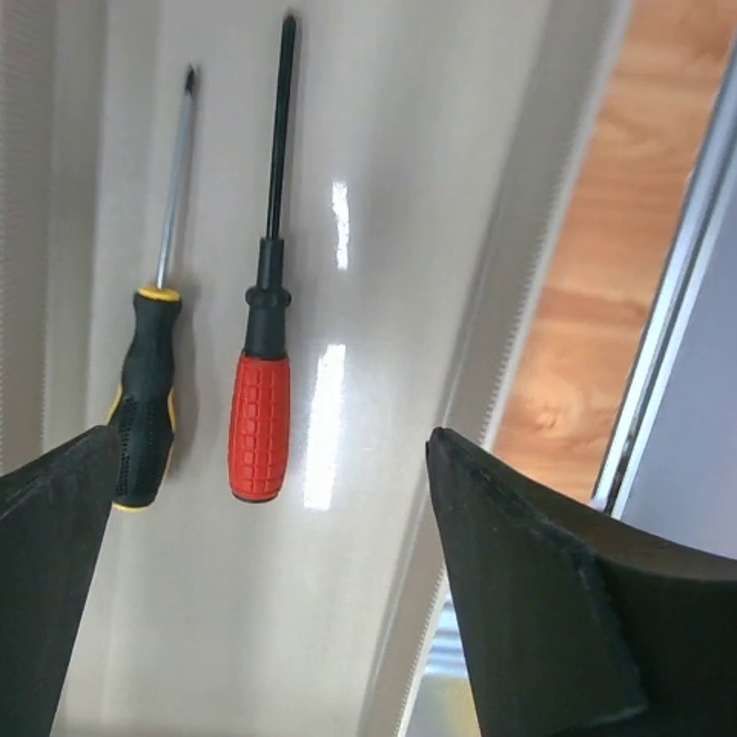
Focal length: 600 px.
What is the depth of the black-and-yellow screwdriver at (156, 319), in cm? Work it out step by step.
Physical size ≈ 15.8 cm
Opposite edges: (129, 511), (193, 68)
Apparent size = sqrt((193 - 129)^2 + (511 - 68)^2) = 448 px
Depth = focal length * physical size / apparent size = 600 * 15.8 / 448 = 21.2 cm
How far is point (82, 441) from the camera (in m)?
0.128
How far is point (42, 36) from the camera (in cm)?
17.6
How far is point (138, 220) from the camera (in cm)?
21.2
